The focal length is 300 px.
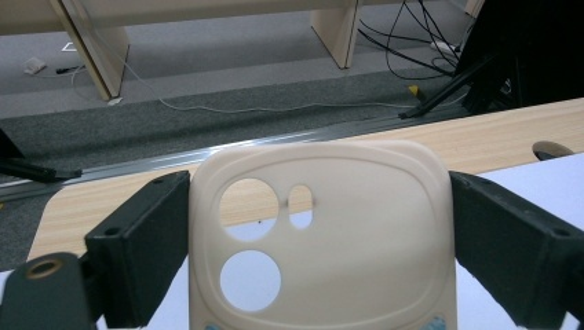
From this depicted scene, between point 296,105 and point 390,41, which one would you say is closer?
point 296,105

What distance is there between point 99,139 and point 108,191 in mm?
1102

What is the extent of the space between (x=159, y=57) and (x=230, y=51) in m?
0.40

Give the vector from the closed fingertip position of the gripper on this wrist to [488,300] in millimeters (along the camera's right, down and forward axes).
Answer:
(137, 95, 107)

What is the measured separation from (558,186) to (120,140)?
4.444 feet

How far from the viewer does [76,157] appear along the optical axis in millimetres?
1165

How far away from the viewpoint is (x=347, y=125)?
1.32 metres

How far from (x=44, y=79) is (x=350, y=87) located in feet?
5.09

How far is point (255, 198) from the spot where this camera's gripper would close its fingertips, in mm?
195

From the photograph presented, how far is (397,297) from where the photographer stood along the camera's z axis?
3.57 inches

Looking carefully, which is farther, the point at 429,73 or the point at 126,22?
the point at 429,73

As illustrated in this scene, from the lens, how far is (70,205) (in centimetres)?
30.2

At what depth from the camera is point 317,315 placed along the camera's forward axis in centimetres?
9.0

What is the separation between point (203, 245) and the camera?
0.295ft

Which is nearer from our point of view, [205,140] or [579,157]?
[579,157]

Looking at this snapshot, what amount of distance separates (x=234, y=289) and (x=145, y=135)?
1.20 metres

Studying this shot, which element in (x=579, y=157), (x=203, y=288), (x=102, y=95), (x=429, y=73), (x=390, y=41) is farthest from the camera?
(x=390, y=41)

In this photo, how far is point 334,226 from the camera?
9.1cm

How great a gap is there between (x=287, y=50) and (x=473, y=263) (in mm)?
1809

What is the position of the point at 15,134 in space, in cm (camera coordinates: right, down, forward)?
(-115.0, -12.8, 123.7)

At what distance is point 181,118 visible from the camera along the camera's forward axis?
1328 mm

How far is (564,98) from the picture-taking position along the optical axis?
3.542 ft

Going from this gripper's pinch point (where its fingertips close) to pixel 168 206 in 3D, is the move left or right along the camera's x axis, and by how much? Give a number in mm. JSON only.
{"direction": "left", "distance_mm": 43}

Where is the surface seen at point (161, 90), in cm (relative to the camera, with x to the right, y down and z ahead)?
(-63.5, -36.9, 146.5)

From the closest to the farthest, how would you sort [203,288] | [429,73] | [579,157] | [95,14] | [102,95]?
[203,288]
[579,157]
[95,14]
[102,95]
[429,73]

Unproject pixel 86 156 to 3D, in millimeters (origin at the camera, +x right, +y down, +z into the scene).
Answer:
(-811, -34, 1173)

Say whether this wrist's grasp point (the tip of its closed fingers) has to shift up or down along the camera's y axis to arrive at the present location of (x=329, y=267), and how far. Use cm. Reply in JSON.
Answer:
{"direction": "down", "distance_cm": 2.5}
